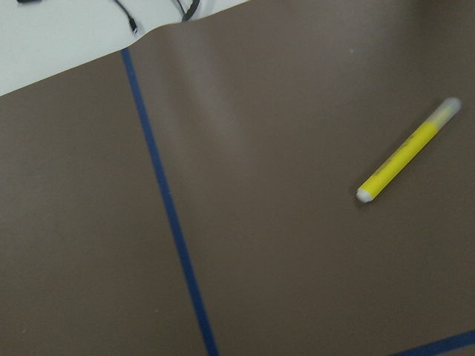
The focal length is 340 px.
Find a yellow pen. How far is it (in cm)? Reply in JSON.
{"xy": [449, 107], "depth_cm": 32.9}
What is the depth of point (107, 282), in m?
0.359
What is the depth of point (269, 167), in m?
0.350
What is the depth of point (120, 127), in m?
0.386
